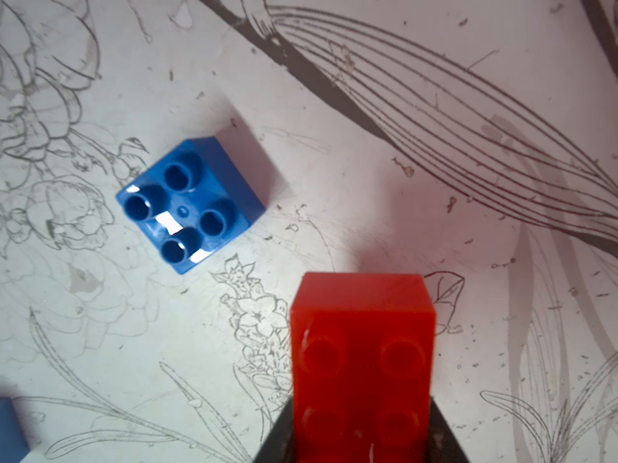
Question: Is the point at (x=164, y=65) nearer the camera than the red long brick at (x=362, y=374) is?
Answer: No.

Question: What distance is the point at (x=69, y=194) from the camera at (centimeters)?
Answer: 13.7 centimeters or so.

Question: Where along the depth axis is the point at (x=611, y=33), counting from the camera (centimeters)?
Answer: Approximately 9.2 centimeters.

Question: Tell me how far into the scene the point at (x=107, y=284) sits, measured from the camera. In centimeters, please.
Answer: It's about 14.7 centimeters away.

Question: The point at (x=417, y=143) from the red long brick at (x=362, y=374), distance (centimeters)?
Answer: Roughly 7.8 centimeters.

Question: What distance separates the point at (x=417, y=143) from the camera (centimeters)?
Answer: 11.2 centimeters, roughly.

